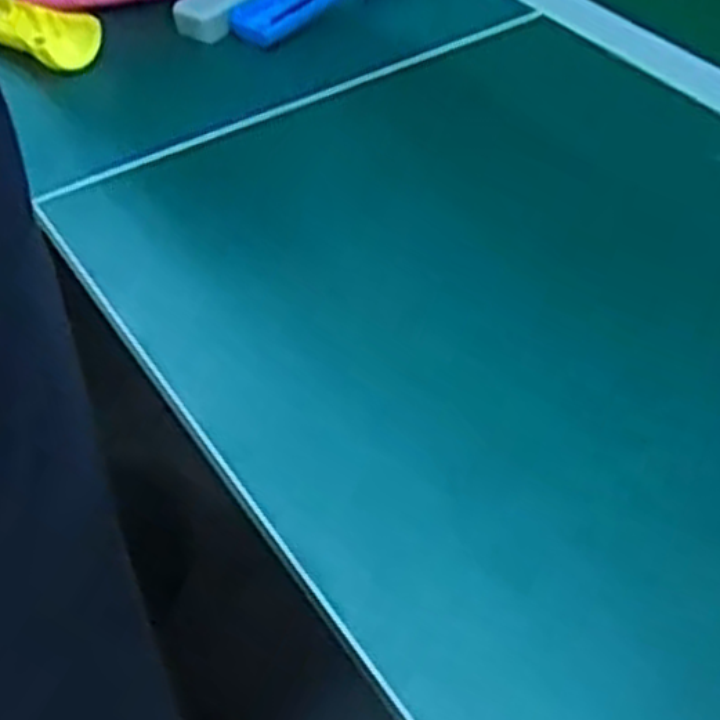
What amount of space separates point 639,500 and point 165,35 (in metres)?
0.59

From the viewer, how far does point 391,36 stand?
0.84 meters

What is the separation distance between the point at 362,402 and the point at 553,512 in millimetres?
125

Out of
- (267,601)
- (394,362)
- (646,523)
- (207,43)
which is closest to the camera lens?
(646,523)

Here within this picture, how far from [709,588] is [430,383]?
0.617ft

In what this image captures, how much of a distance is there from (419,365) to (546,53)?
35.5cm

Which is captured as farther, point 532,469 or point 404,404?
point 404,404

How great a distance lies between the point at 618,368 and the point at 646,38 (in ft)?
1.25

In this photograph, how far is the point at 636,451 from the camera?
1.597ft

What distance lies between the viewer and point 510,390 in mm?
549

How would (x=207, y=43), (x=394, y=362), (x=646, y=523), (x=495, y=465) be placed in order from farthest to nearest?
(x=207, y=43) → (x=394, y=362) → (x=495, y=465) → (x=646, y=523)

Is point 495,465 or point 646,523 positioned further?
point 495,465

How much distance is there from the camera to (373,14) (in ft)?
2.83

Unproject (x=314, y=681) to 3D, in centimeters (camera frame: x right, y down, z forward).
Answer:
(-4.6, 32.3, 106.8)

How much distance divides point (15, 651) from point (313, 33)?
0.66 m

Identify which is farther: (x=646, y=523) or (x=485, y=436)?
(x=485, y=436)

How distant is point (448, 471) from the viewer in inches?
19.77

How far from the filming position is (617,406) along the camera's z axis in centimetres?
51.1

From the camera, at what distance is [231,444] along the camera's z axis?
513mm

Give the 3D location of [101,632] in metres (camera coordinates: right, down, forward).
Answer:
(-0.071, 0.075, 0.298)

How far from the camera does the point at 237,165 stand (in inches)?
30.47

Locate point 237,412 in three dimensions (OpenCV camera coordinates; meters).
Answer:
(-0.061, 0.026, 0.540)

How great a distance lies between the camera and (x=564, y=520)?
464 millimetres
